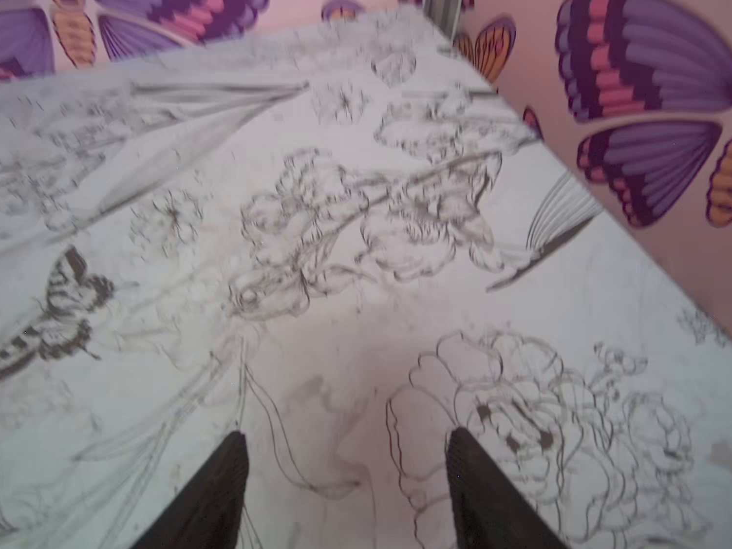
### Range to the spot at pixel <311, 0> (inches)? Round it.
about 15 in

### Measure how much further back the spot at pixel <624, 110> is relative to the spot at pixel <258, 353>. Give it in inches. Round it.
about 3 in

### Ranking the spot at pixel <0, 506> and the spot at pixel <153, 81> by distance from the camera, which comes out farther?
the spot at pixel <153, 81>

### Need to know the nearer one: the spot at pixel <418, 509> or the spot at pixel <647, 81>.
the spot at pixel <418, 509>

